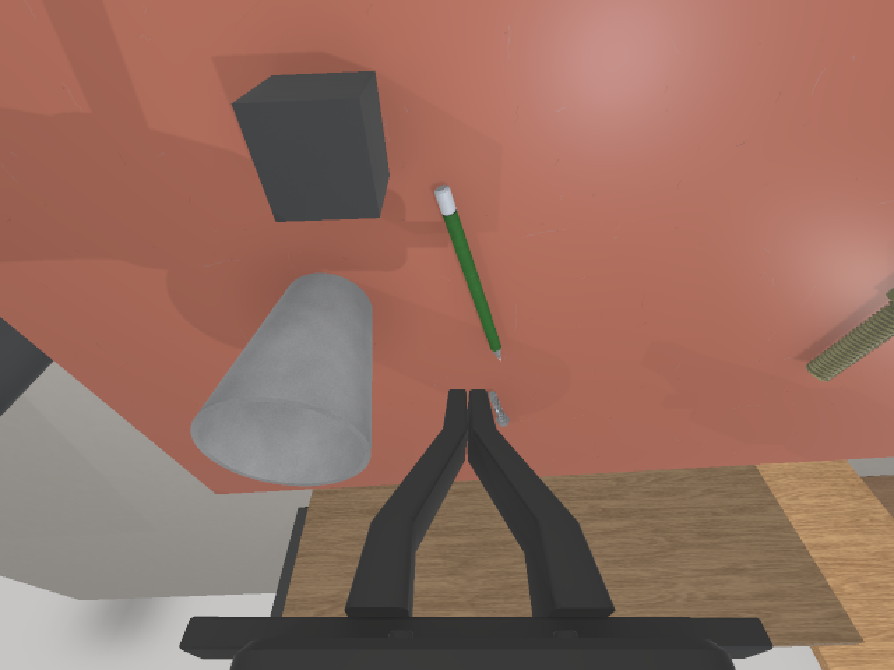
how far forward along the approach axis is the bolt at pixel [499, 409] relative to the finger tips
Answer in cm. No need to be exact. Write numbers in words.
Ten centimetres.
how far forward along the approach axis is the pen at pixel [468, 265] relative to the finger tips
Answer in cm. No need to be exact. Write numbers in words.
Nine centimetres.
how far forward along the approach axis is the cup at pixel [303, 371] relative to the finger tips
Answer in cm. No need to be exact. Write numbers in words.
Two centimetres.
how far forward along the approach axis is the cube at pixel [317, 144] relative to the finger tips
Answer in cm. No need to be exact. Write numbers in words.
Six centimetres.
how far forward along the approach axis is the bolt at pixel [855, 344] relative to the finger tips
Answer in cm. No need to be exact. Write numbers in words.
Nine centimetres.
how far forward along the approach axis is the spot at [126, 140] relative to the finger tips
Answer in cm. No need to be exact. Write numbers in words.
Ten centimetres.
